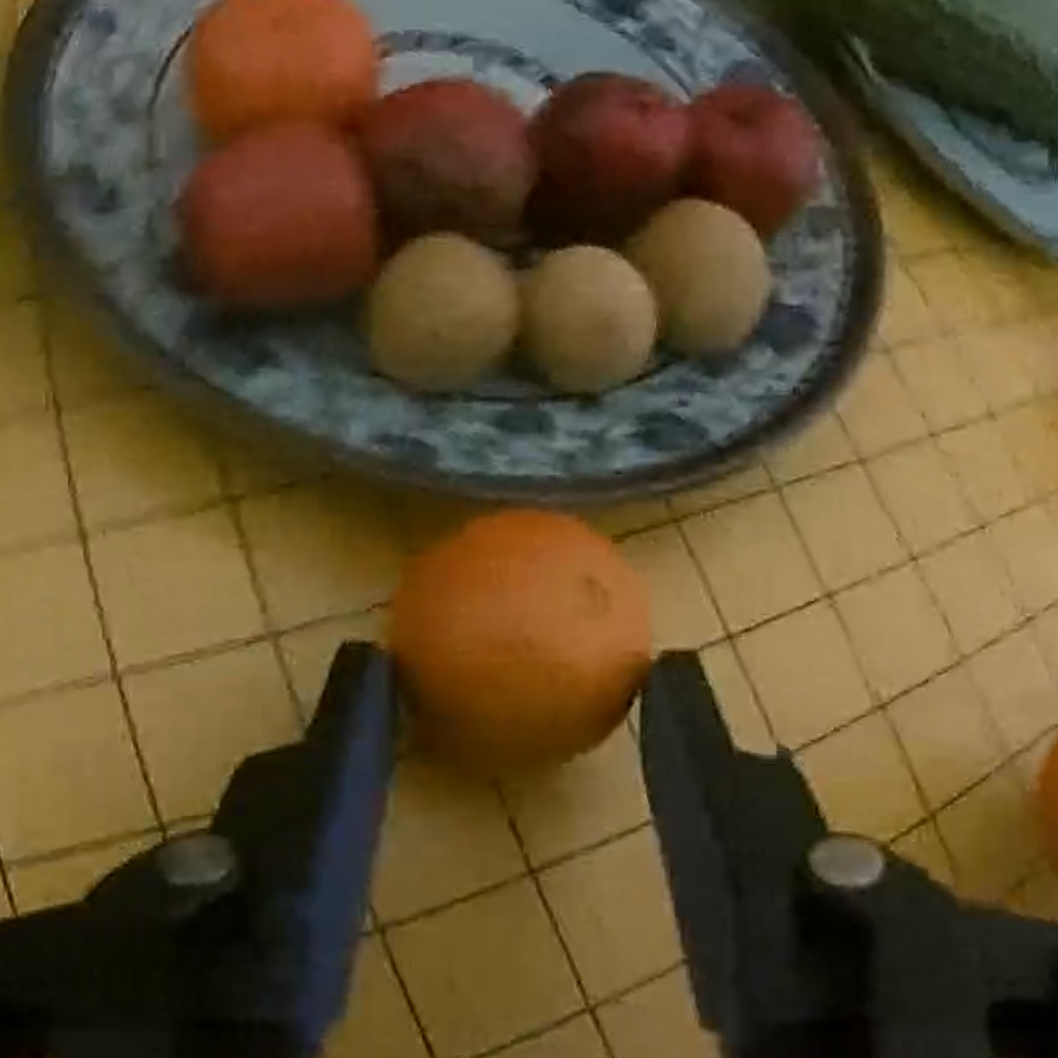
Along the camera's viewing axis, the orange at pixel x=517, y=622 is 113 mm out.
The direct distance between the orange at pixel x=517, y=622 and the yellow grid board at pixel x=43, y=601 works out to 69 mm.
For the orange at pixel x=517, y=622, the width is 32 mm.
